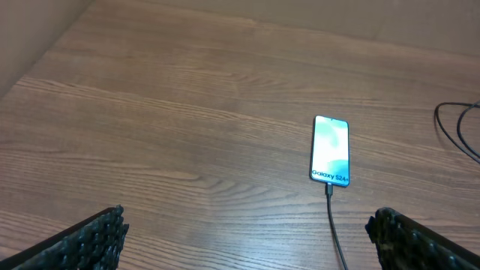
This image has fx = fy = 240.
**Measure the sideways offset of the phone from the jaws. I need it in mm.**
right 185 mm

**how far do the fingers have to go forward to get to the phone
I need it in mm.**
363 mm

